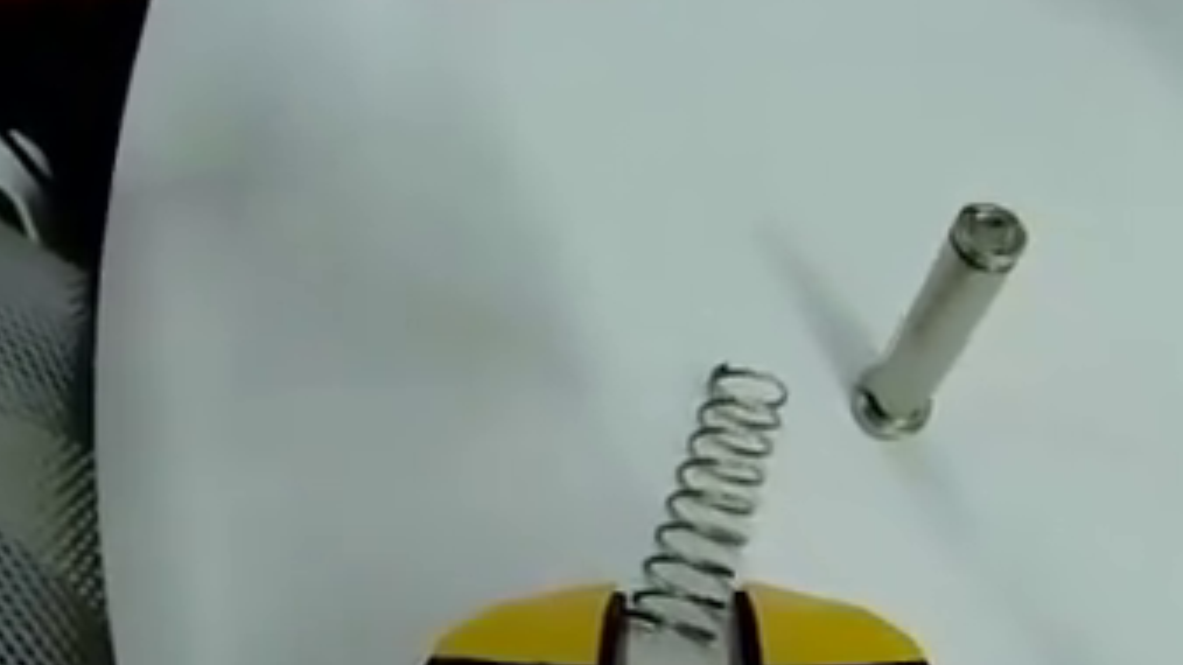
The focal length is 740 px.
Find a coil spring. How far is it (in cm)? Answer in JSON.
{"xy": [687, 579], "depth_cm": 12.6}
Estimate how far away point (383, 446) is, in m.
0.140
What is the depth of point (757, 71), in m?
0.213
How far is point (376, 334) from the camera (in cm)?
15.6
